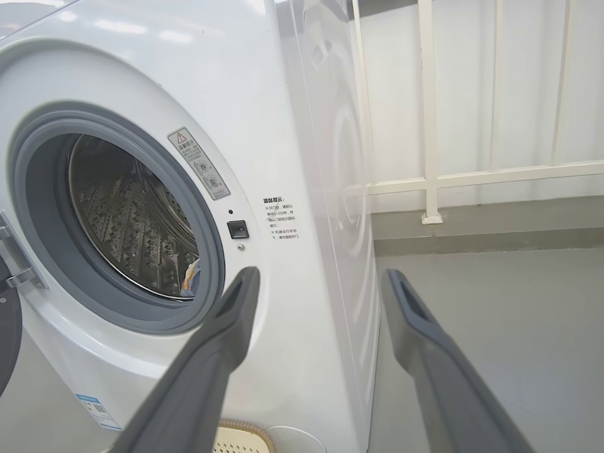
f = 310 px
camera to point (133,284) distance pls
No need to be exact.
0.54 meters
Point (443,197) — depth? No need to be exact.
1.15 meters
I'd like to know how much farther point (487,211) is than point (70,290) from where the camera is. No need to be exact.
0.62 meters
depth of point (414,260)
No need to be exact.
1.04 meters
